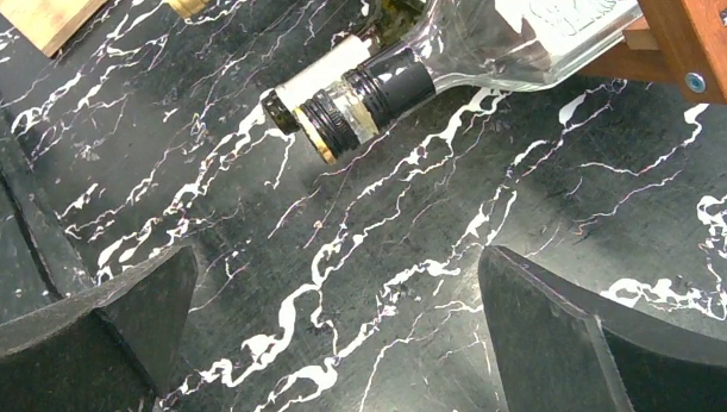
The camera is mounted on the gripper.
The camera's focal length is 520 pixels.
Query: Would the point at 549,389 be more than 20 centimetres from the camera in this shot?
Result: No.
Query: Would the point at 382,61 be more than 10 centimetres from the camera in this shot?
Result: Yes.
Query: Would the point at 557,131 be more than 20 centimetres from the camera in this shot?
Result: Yes.
